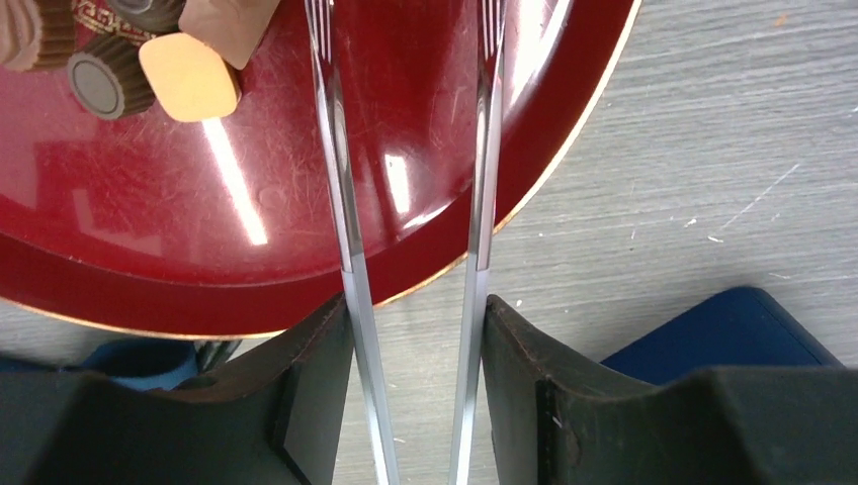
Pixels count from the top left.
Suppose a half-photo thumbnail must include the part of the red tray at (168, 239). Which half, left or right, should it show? left
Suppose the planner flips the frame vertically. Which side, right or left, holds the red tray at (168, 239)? left
